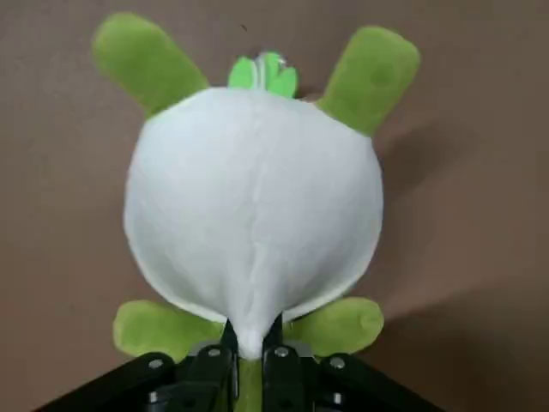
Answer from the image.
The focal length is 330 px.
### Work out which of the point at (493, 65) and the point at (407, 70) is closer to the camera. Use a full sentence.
Of the point at (493, 65) and the point at (407, 70), the shallower in depth is the point at (407, 70).

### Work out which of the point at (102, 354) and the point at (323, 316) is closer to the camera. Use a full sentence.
Of the point at (102, 354) and the point at (323, 316), the shallower in depth is the point at (323, 316).

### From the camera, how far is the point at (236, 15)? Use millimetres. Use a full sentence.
The camera's distance to the point at (236, 15) comes out to 221 millimeters.

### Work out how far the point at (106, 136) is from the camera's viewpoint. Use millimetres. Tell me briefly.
The camera depth at the point at (106, 136) is 229 millimeters.

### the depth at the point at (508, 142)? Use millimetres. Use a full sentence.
The camera sees the point at (508, 142) at a depth of 217 millimeters.

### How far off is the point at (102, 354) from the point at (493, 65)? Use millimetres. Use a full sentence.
A straight line from the point at (493, 65) to the point at (102, 354) would be 334 millimeters long.

